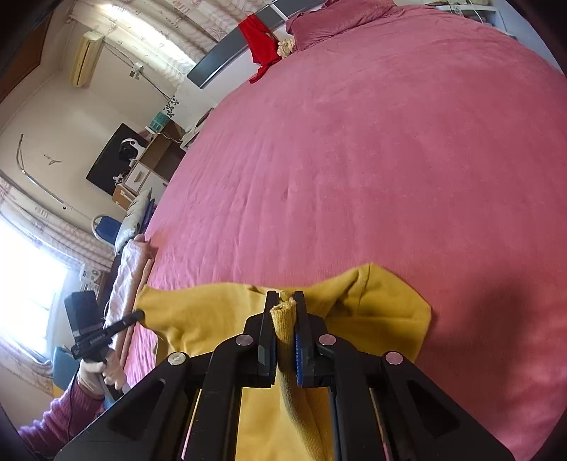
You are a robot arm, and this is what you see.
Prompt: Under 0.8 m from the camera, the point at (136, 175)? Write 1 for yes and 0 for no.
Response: 0

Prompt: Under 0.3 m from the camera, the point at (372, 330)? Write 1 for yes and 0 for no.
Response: 1

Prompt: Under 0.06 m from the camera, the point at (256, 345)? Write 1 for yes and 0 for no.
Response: 0

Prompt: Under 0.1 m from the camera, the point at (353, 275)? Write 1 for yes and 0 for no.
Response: 0

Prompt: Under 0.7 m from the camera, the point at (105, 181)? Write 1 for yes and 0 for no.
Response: 0

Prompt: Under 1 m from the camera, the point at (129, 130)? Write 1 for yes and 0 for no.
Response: 0

